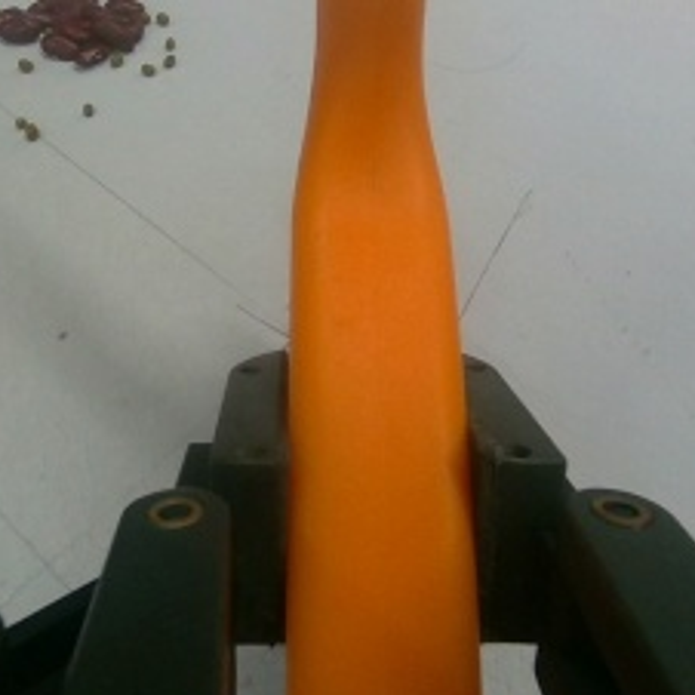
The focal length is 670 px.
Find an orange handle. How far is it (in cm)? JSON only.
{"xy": [382, 628], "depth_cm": 7.4}
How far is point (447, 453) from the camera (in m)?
0.082
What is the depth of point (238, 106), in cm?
25.1
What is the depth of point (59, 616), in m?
0.066
